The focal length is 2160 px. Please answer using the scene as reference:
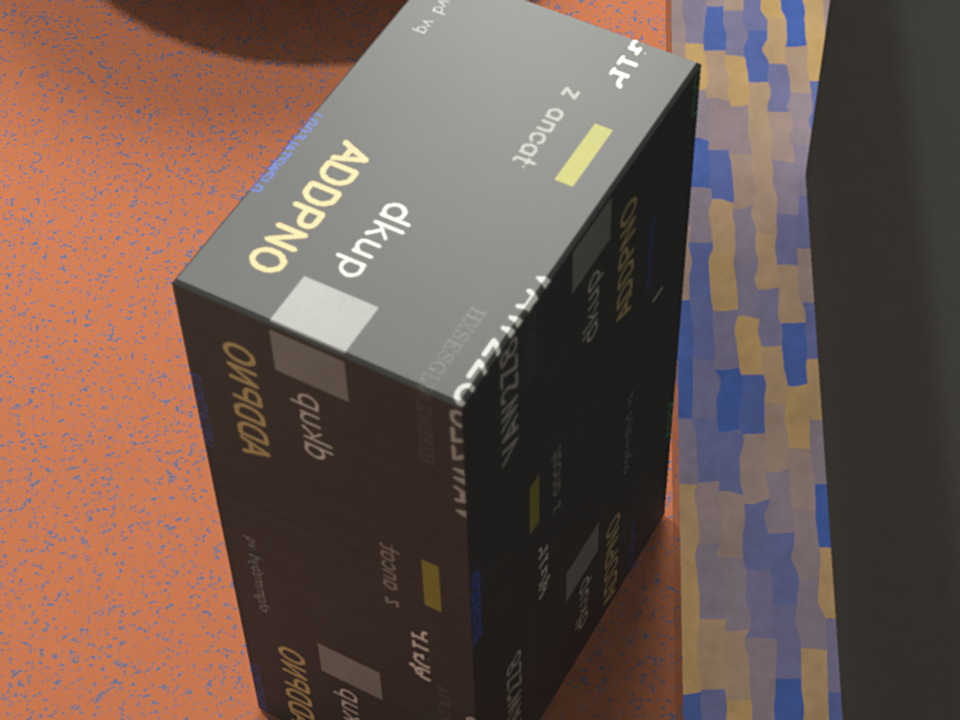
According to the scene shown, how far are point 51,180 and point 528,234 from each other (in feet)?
0.88

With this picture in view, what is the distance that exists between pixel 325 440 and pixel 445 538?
30 mm

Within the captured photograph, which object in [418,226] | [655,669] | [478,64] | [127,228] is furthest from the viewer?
[127,228]

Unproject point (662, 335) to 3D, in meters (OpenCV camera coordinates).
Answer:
(0.041, -0.005, 0.483)

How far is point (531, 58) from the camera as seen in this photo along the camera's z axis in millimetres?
431

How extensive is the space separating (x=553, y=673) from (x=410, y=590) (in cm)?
8.6

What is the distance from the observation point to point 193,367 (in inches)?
16.38

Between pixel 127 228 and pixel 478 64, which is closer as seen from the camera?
pixel 478 64

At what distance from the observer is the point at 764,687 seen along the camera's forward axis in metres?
1.42

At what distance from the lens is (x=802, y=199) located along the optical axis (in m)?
1.69

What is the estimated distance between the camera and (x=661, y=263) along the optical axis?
1.508ft

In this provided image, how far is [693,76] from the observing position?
0.43 m

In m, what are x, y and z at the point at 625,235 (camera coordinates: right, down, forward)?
(0.029, -0.025, 0.428)

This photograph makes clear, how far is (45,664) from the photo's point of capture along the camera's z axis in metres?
0.53

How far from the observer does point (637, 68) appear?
42.8 cm

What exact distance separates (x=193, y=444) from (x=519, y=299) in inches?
7.92

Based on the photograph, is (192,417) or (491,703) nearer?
(491,703)

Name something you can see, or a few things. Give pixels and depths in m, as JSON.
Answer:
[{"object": "box", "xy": [447, 362], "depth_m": 0.383}]
